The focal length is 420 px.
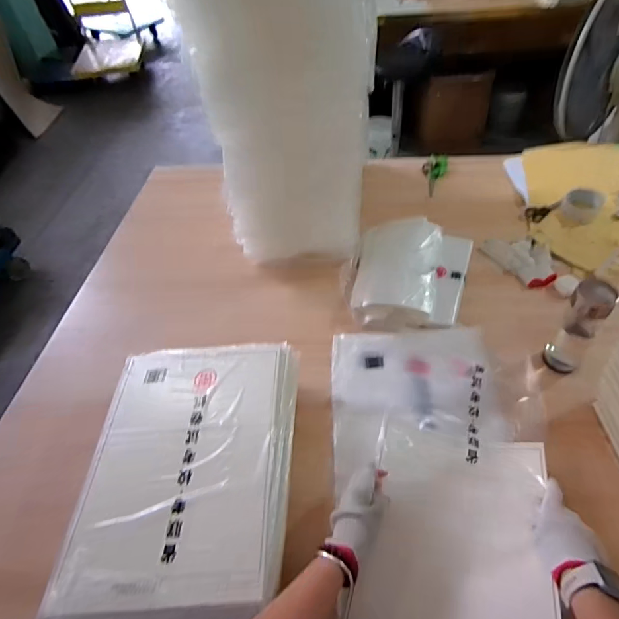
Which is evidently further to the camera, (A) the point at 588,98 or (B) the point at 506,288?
(A) the point at 588,98

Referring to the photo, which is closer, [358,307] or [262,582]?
[262,582]

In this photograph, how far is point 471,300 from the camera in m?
0.88

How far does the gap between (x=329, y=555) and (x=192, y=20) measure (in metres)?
0.76

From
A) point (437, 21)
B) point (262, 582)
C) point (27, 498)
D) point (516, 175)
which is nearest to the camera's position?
point (262, 582)

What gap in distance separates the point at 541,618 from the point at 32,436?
0.92m

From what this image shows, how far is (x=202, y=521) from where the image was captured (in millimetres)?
571

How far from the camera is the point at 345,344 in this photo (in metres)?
0.85

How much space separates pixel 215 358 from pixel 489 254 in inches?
26.12

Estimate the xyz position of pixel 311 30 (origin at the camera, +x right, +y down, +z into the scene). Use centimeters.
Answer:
(0.6, -40.9, 63.9)

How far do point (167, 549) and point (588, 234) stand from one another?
3.470 ft

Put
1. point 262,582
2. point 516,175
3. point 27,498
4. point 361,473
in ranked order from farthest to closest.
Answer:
point 516,175 > point 27,498 > point 361,473 > point 262,582

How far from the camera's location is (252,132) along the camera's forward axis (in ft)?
2.65

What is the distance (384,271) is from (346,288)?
0.10 metres

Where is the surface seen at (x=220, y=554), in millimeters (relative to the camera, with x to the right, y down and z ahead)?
(-111, 312, 536)

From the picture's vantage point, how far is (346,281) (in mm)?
964

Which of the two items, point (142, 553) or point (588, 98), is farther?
point (588, 98)

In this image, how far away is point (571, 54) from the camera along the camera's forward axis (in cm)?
107.9

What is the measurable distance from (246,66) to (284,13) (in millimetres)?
103

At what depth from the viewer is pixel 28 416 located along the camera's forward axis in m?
0.89

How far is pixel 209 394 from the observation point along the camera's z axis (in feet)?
2.31

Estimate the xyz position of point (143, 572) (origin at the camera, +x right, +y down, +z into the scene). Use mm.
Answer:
(-205, 330, 537)

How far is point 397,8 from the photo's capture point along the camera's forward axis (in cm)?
239.8
